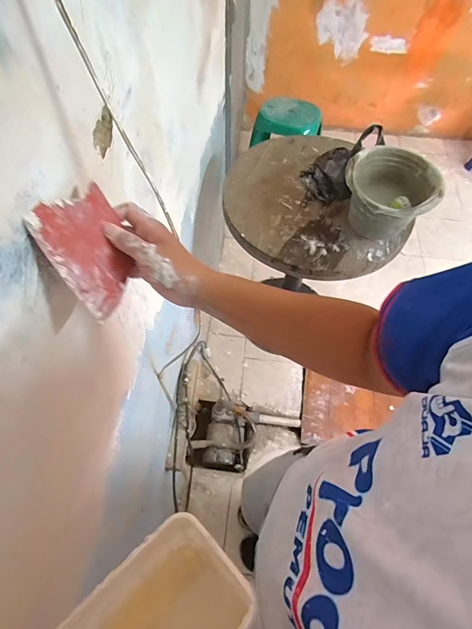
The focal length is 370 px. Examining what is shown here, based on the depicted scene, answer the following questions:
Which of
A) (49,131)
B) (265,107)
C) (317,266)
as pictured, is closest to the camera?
(49,131)

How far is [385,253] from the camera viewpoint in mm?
1047

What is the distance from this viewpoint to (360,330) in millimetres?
431

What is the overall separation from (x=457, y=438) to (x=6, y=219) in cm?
35.9

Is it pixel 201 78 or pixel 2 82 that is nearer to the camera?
pixel 2 82

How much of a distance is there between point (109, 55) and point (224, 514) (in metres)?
1.37

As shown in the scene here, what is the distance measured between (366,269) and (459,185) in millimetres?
1816

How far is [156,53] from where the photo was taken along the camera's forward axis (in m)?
0.61

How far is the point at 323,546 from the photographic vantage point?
31.4cm

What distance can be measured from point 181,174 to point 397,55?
218.3 cm

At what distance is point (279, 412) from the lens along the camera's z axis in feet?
5.07

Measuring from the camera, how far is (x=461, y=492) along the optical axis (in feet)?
0.65

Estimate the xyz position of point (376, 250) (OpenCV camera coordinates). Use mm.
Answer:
(400, -183, 1046)

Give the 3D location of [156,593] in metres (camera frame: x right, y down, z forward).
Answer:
(-0.078, 0.271, 0.356)

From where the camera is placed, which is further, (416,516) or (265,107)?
(265,107)

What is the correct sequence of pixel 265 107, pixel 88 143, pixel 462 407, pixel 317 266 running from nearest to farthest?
pixel 462 407, pixel 88 143, pixel 317 266, pixel 265 107

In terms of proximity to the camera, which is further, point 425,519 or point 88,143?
point 88,143

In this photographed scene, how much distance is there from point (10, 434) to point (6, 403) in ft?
0.11

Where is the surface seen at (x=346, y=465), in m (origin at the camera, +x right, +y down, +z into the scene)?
(0.112, 0.153, 0.371)

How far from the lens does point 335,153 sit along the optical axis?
1108 millimetres

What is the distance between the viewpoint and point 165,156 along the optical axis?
2.478 ft

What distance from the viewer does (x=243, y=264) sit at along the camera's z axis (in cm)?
198.5

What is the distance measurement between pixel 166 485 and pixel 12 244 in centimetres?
96.8
